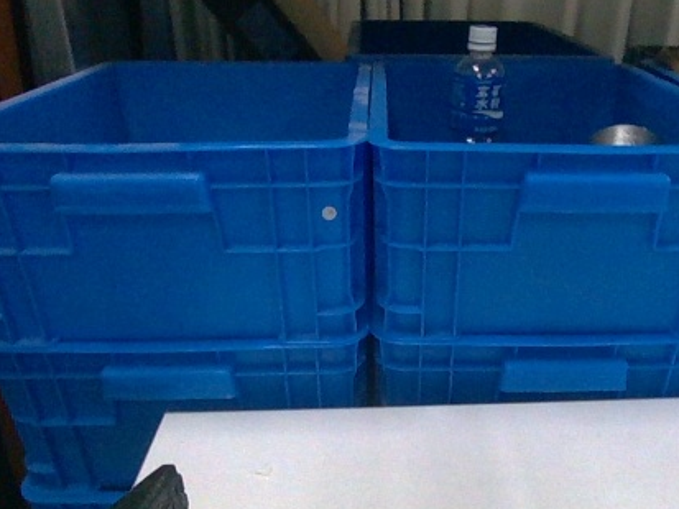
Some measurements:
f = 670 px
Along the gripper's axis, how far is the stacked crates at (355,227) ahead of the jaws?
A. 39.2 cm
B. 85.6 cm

A

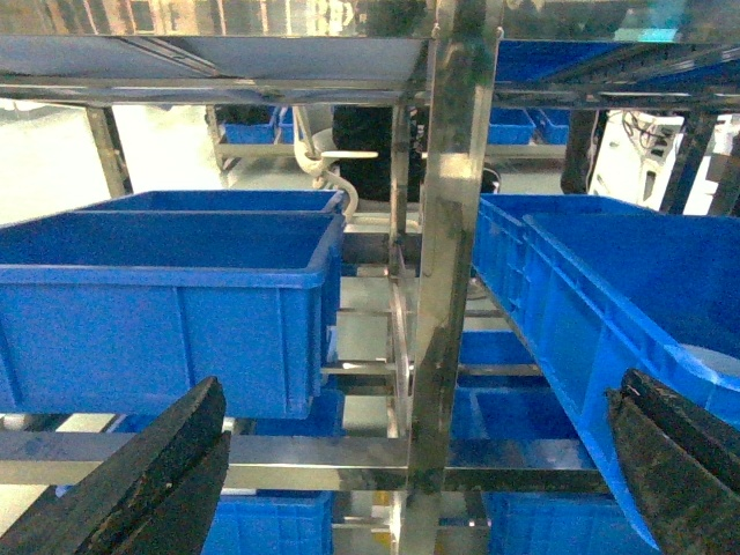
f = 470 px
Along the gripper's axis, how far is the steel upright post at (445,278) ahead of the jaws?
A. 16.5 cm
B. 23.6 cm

B

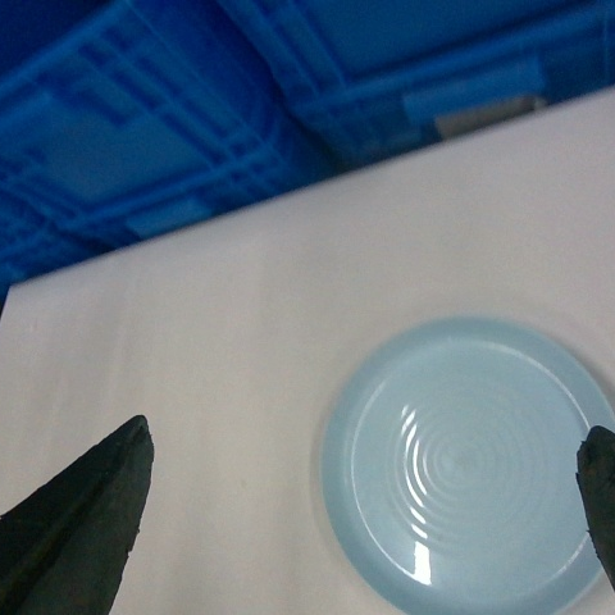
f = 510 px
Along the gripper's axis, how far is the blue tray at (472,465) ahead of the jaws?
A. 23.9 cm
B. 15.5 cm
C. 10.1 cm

B

